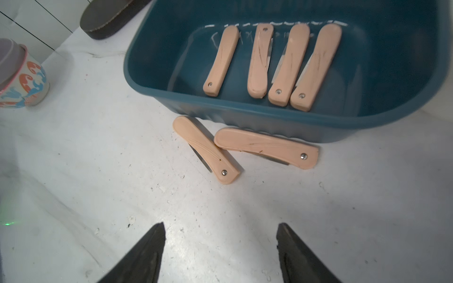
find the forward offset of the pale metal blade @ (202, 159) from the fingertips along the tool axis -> around 0.088 m
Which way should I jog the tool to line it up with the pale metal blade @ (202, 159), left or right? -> left
